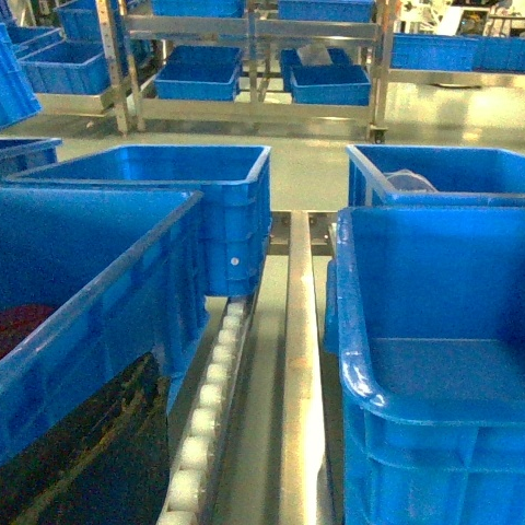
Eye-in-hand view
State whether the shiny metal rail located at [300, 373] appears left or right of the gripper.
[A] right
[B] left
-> B
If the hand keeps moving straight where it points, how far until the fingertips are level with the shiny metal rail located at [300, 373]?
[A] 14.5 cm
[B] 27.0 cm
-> B
